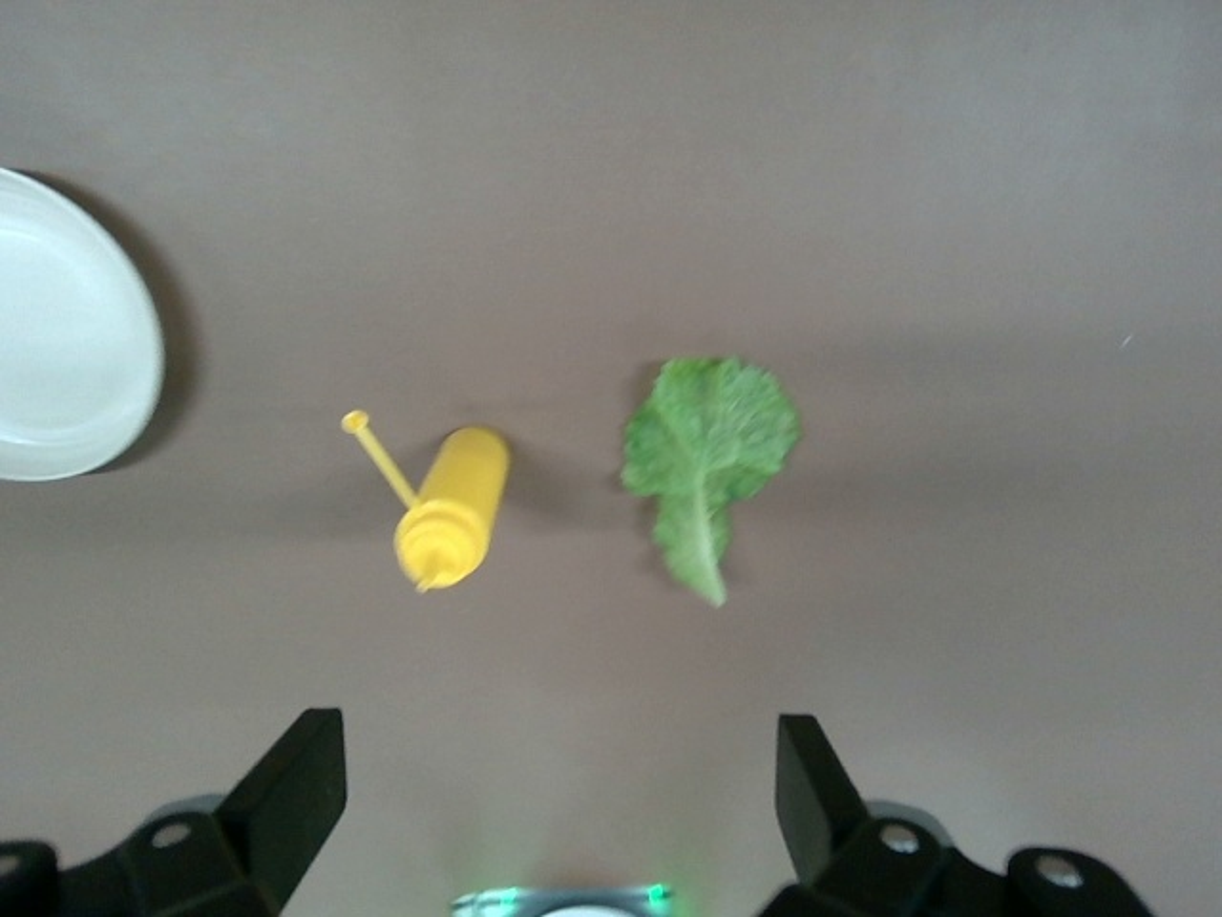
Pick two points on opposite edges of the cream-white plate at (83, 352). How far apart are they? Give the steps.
Actual span ≈ 16.9 cm
Opposite edges: (82, 211), (82, 472)
Span in pixels = 472 − 211 = 261 px
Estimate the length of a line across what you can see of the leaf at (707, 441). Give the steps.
Actual span ≈ 14.0 cm
Opposite edges: (660, 546), (743, 363)
Span in pixels = √((743 − 660)² + (546 − 363)²) = 201 px
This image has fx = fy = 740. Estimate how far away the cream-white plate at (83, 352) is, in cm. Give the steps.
Depth = focal length × actual span / span in pixels = 740 × 16.9 / 261 = 47.9 cm
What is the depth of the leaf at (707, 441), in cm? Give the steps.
Depth = focal length × actual span / span in pixels = 740 × 14.0 / 201 = 51.5 cm
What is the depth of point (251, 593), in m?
0.550
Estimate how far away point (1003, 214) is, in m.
0.481
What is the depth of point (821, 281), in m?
0.490
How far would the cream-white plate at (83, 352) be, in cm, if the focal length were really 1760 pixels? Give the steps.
Depth = focal length × actual span / span in pixels = 1760 × 16.9 / 261 = 114.0 cm
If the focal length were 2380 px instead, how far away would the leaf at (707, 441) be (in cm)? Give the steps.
Depth = focal length × actual span / span in pixels = 2380 × 14.0 / 201 = 165.8 cm
